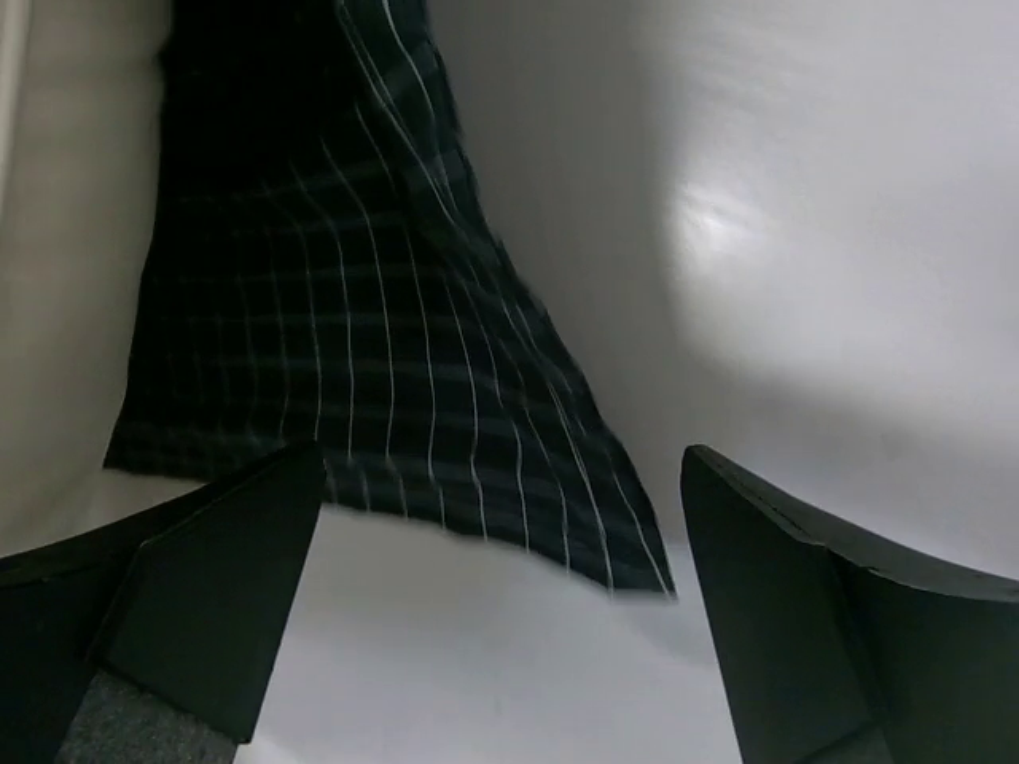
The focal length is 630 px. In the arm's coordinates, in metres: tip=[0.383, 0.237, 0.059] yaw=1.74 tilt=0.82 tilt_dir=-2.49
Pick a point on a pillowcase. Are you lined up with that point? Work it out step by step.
Pillowcase: at (303, 303)
Spot straight below the gripper: (565, 422)
Offset right in the picture ≈ -0.097 m
Offset up in the picture ≈ 0.033 m
Picture right, in the arm's axes = (cos(yaw), sin(yaw)) = (cos(1.74), sin(1.74)) = (-0.168, 0.986)
Picture up, in the arm's axes = (-sin(yaw), cos(yaw)) = (-0.986, -0.168)
Move = offset right * picture right + offset up * picture up = -0.097 * (-0.168, 0.986) + 0.033 * (-0.986, -0.168) = (-0.016, -0.101) m
Goal = tip + move = (0.383, 0.237) + (-0.016, -0.101) = (0.367, 0.136) m
Distance to move = sqrt((-0.016)^2 + (-0.101)^2) = 0.102 m
Lined up (within 0.02 m)? 0.102 >= 0.02, so no
